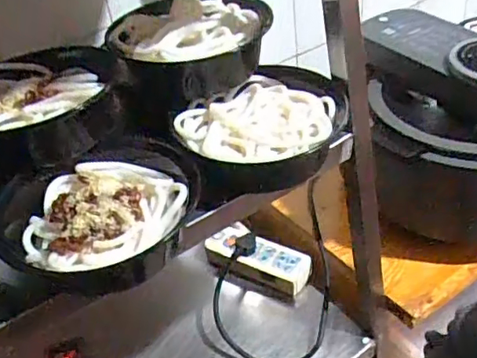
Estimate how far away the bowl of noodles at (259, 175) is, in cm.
53.5
